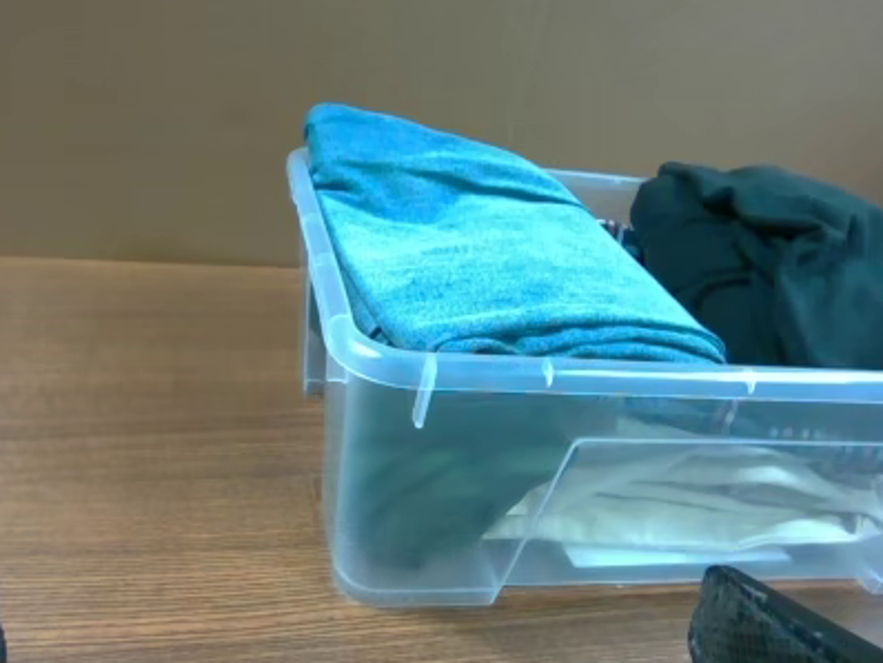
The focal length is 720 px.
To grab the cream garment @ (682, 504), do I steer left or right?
right
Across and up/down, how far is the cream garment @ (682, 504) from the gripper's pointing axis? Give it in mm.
right: 146 and down: 128
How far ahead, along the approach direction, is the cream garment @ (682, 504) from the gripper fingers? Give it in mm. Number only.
183
